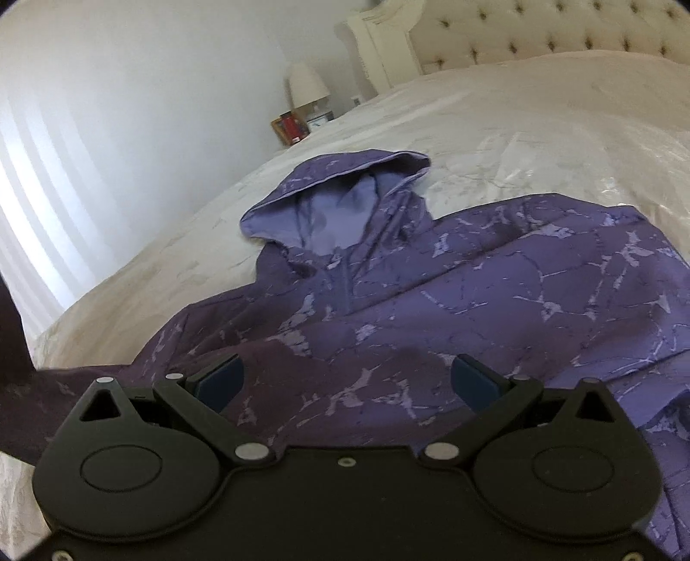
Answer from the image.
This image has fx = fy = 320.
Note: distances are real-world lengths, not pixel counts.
As the crow flies, the spot at pixel (155, 205) to the spot at pixel (329, 158) is 1162 millimetres.
The distance between the lens and the spot at pixel (453, 190) is 325 millimetres.
The range from the camera to the spot at pixel (225, 427) is 65 millimetres.
The spot at pixel (377, 212) appears at a camera distance of 311 millimetres.
The distance between the lens and the spot at pixel (329, 158) is 375 millimetres.
